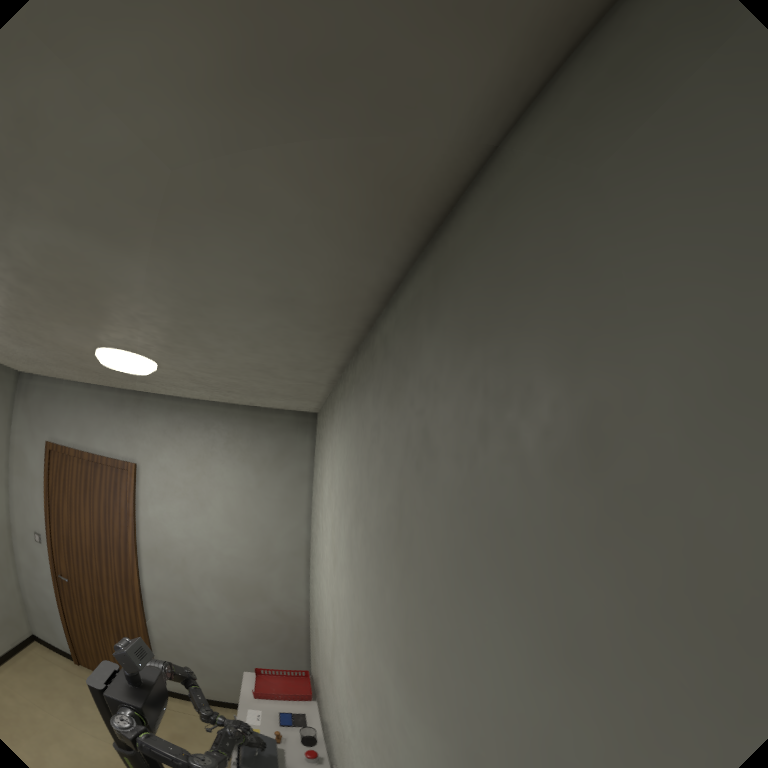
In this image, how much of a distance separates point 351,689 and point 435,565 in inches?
23.61

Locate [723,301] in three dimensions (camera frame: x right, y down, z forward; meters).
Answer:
(0.120, -0.029, 0.062)

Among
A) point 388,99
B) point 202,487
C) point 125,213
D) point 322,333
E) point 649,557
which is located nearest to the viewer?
point 649,557

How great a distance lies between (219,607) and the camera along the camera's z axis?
1.61 m

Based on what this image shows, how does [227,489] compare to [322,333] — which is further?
[227,489]

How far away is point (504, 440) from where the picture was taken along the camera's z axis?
192mm

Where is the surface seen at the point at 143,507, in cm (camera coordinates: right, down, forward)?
(-166.5, 85.5, 161.8)

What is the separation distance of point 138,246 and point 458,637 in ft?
1.99

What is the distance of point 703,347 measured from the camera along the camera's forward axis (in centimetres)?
7.1

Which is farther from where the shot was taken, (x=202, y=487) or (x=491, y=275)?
(x=202, y=487)

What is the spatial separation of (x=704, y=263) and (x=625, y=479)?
0.307 feet

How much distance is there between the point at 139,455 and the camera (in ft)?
5.53

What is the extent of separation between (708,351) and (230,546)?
2317mm

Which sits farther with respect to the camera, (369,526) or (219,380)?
(219,380)

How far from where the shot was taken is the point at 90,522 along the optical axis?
56.09 inches

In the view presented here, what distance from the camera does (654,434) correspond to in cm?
9.1

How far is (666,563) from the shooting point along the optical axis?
70 mm

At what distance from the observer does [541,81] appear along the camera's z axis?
0.14 m

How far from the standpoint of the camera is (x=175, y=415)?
182.4cm

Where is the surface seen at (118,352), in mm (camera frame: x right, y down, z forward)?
(-936, -111, 831)

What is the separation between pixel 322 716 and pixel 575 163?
212.2 cm

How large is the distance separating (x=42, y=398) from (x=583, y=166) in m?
3.18

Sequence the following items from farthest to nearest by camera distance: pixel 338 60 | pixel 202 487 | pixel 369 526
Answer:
pixel 202 487 > pixel 369 526 > pixel 338 60
